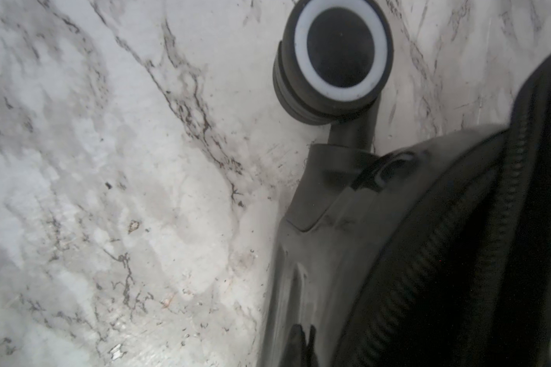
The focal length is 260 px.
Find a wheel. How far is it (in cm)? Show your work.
Pixel: (334, 53)
Endpoints: (282, 38), (389, 75)
Size in the image = √((389 - 282)² + (75 - 38)²) = 113 px
Real size ≈ 5.0 cm
Depth = focal length · real size / size in the image = 260 · 5.0 / 113 = 11.5 cm
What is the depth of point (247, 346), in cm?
16.4
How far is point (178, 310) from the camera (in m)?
0.147
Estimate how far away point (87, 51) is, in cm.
12.3
